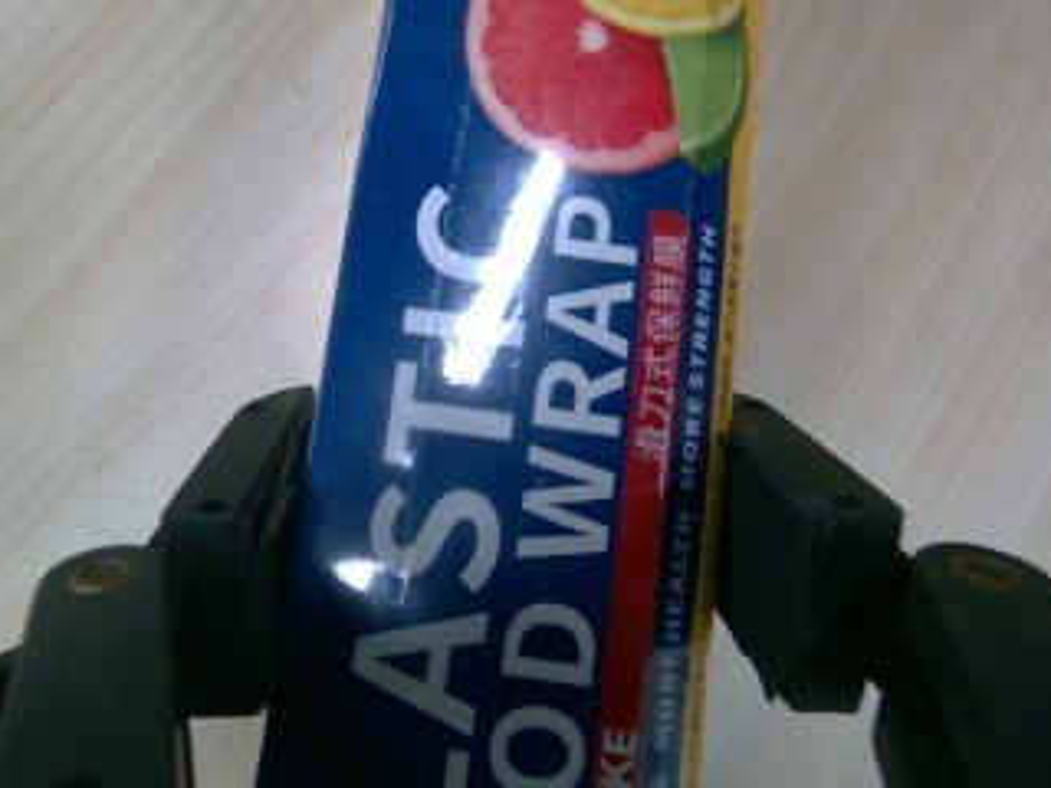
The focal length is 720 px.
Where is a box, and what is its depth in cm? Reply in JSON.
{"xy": [494, 638], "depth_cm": 7.6}
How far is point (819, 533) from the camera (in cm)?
6.8
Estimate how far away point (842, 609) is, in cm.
7.0
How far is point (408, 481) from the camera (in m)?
0.079
